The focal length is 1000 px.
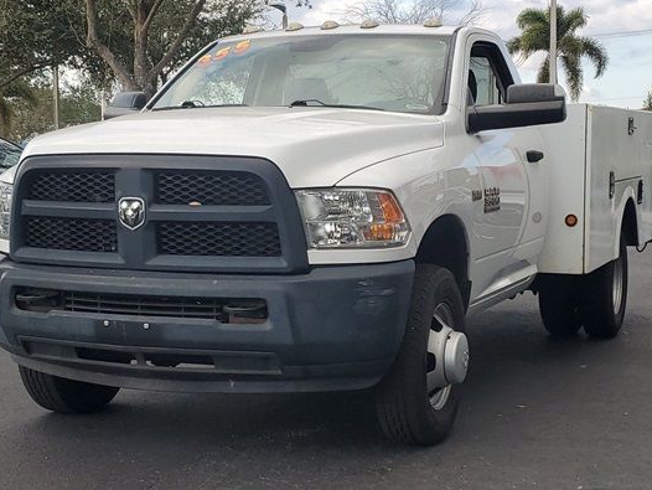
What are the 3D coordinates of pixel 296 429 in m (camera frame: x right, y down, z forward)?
(-0.14, 0.91, 4.94)

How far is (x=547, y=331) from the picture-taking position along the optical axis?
7.64 meters

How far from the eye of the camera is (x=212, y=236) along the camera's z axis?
405 centimetres

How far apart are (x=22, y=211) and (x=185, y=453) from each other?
4.30 feet

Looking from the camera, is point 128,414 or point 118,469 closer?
point 118,469

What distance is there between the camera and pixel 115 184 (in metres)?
4.13

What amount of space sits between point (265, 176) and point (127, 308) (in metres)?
0.80

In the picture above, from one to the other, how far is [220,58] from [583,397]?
290 cm

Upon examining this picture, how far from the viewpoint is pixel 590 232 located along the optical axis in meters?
6.25

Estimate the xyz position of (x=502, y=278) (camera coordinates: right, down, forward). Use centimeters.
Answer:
(100, 19, 568)

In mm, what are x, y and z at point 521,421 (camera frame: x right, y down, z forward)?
(993, 896, 5103)

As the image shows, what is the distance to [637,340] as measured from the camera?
728cm

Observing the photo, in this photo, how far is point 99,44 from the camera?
21.2 m

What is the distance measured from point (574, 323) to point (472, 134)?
2.59 metres

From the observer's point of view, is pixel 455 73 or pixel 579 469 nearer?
pixel 579 469

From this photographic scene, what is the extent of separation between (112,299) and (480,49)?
2854 mm

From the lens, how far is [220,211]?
13.1ft

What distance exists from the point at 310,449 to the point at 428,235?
1.13m

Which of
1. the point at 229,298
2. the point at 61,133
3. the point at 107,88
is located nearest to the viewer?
the point at 229,298

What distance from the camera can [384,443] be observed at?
4668mm

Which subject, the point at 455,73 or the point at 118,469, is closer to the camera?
the point at 118,469

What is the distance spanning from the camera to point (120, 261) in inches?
162

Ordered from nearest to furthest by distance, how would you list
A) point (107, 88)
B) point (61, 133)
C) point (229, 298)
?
point (229, 298) < point (61, 133) < point (107, 88)
